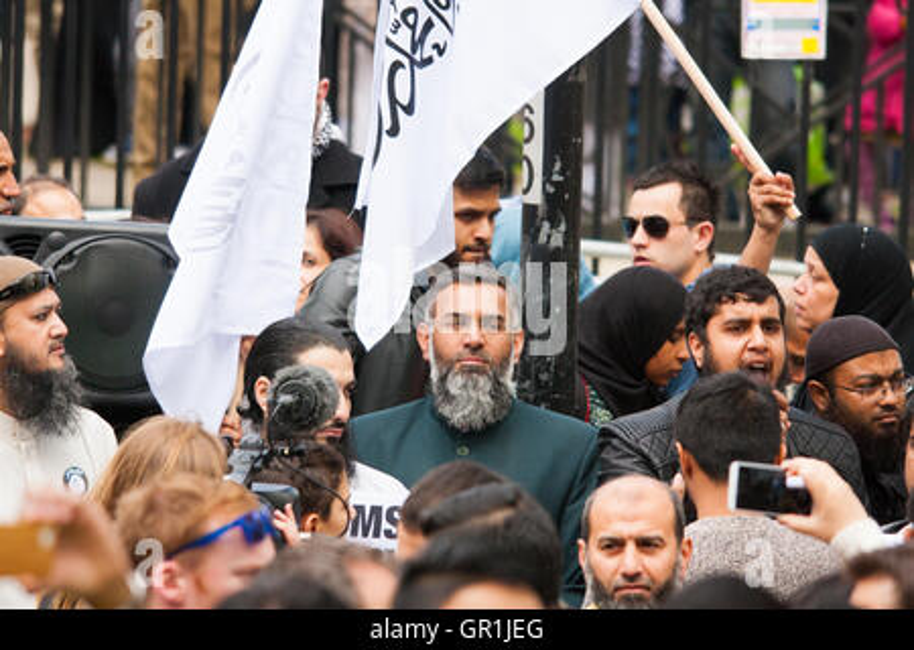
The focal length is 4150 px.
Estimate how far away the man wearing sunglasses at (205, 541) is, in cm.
864.1
